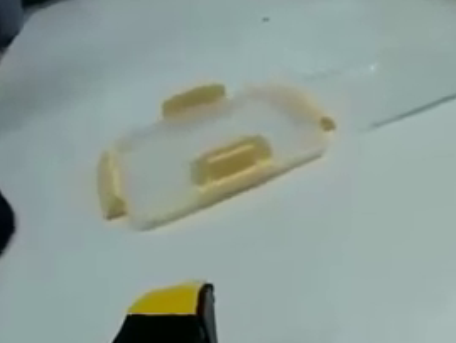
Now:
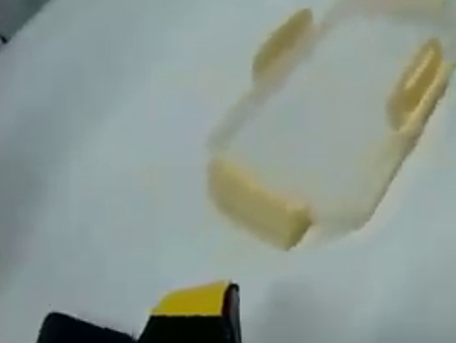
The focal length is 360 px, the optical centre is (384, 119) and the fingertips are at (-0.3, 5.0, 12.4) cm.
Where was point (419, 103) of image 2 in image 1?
[226, 178]
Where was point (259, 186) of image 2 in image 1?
[115, 180]
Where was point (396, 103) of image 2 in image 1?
[199, 168]
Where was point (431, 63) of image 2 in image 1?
[246, 153]
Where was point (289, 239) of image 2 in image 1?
[111, 214]
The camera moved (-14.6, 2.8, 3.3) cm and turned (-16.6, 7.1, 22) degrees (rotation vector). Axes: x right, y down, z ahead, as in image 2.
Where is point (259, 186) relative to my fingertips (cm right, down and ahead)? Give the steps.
In image 1: (115, 180)
Lens distortion: too large to triangulate
Estimated depth ≈ 17.4 cm
Right of the camera ≈ -6.4 cm
Down from the camera ≈ 3.4 cm
Offset = (right, down, depth) - fingertips = (-6.4, 3.4, 17.4) - (-0.3, 5.0, 12.4) = (-6.1, -1.6, 5.0) cm
Between the fingers? no
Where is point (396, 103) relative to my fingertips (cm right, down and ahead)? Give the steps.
In image 1: (199, 168)
Lens distortion: too large to triangulate
Estimated depth ≈ 17.7 cm
Right of the camera = (x - centre x) · depth / focal length = (396 - 384) · 17.7 / 360 = 0.6 cm
Down from the camera = (y - centre y) · depth / focal length = (103 - 119) · 17.7 / 360 = -0.8 cm
Offset = (right, down, depth) - fingertips = (0.6, -0.8, 17.7) - (-0.3, 5.0, 12.4) = (0.9, -5.8, 5.3) cm
Between the fingers? no
